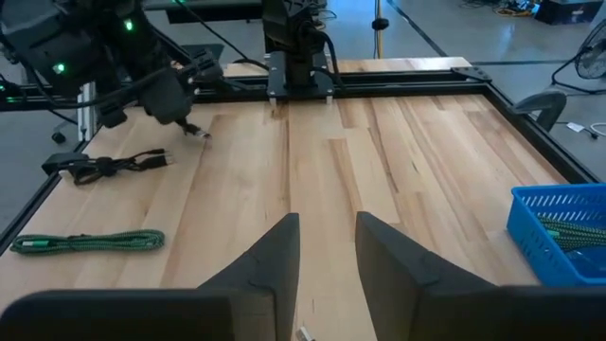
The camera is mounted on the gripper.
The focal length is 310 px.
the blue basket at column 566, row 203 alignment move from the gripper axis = right: 29.3 centimetres, then down: 9.8 centimetres
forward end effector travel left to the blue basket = 21.8 centimetres
